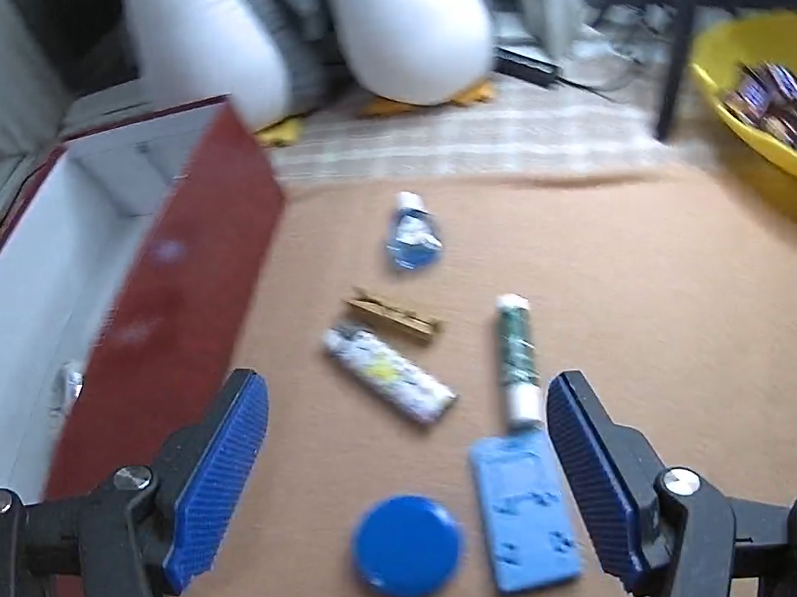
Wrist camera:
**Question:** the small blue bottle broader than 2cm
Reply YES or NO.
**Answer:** YES

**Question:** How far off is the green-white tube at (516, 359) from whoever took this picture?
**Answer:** roughly 24.6cm

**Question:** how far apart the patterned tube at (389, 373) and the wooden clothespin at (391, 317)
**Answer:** roughly 3.4cm

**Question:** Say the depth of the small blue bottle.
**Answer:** roughly 30.9cm

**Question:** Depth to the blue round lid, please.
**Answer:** roughly 20.0cm

